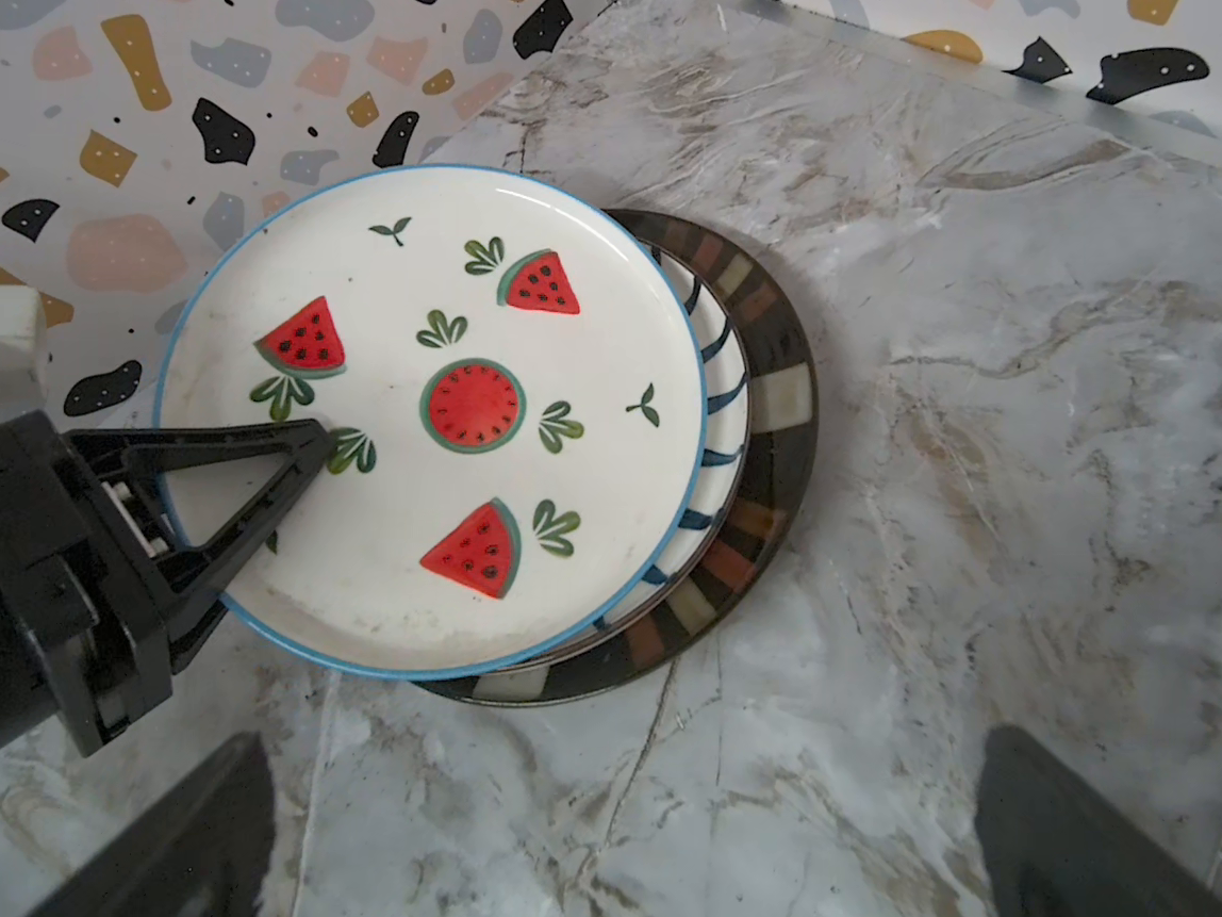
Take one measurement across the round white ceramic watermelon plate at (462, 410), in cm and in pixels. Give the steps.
True span: about 20.2 cm
Edge pixels: (346, 184), (538, 653)
Span in the image = sqrt((538 - 346)^2 + (653 - 184)^2) = 507 px
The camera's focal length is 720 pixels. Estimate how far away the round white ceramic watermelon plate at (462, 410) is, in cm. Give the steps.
Distance = focal length * true span / span in the image = 720 * 20.2 / 507 = 28.7 cm
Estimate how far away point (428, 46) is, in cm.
52.0
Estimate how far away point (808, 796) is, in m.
0.233
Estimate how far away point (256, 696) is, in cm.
29.8
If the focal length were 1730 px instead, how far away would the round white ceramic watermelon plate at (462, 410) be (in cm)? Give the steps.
Distance = focal length * true span / span in the image = 1730 * 20.2 / 507 = 68.9 cm
